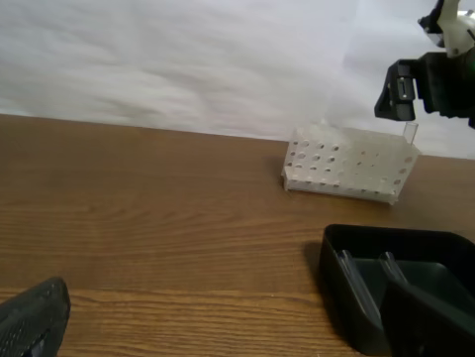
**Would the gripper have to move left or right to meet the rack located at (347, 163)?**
Right.

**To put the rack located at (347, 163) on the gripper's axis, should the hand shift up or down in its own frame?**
Down.

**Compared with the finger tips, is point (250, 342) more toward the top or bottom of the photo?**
Bottom.

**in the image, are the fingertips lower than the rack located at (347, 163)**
Yes.

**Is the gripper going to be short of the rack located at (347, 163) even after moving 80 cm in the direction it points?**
No.

